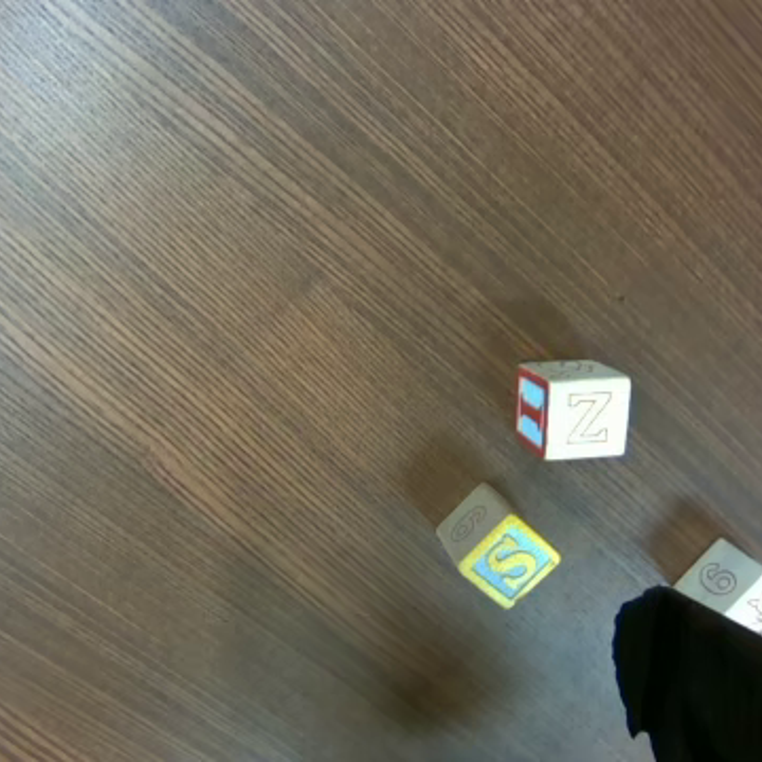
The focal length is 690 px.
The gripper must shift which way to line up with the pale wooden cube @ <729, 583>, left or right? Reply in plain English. With the gripper as reference, the pale wooden cube @ <729, 583> sits to the right.
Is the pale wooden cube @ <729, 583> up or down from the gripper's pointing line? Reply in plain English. In gripper coordinates, the vertical direction toward the pale wooden cube @ <729, 583> is down.
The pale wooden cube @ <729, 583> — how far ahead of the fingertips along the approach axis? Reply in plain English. The forward distance from the fingertips along the gripper's pointing direction to the pale wooden cube @ <729, 583> is 14.2 cm.
